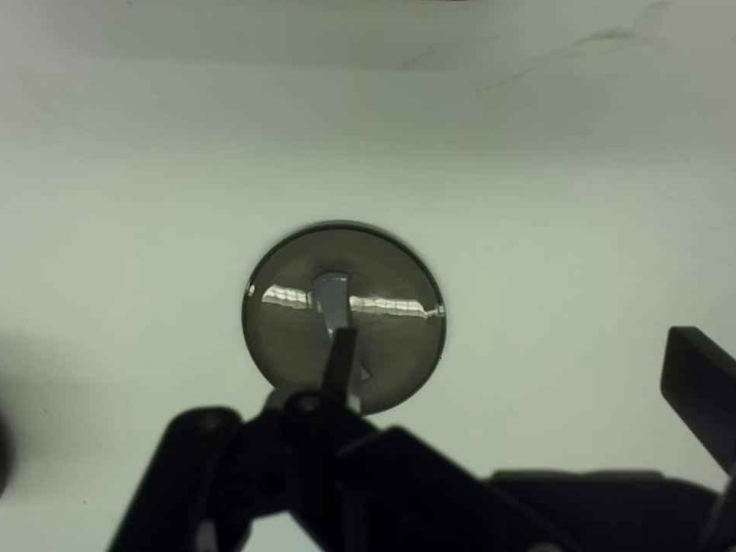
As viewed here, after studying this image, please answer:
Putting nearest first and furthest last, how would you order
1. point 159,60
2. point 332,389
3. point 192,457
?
point 192,457 → point 332,389 → point 159,60

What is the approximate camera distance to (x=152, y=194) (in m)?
0.301

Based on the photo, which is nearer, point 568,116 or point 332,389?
point 332,389

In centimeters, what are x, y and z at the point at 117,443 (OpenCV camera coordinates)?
(-15.2, 10.2, 35.2)

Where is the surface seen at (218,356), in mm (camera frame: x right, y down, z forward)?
(-85, 46, 328)

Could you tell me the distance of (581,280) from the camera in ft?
0.960

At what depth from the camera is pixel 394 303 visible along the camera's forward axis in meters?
0.304

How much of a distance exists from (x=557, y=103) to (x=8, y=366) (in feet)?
1.113

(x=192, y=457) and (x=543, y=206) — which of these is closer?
(x=192, y=457)

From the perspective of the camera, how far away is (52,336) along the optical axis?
0.334m

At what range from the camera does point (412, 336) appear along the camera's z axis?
0.309m

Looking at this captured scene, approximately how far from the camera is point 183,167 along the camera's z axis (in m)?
0.295

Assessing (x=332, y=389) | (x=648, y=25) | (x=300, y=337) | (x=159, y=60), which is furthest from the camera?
(x=300, y=337)

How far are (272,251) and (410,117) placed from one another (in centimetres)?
10.1

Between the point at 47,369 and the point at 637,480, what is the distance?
34.1 centimetres

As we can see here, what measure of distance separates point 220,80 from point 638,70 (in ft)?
0.657

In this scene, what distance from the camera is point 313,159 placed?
28.7cm

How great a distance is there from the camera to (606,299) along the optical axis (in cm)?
29.4

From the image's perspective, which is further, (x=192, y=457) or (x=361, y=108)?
(x=361, y=108)

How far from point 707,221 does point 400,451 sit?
0.834ft

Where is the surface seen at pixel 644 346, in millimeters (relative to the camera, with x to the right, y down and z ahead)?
(151, 39, 300)

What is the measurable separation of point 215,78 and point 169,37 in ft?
0.090

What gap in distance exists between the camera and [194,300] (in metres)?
0.318
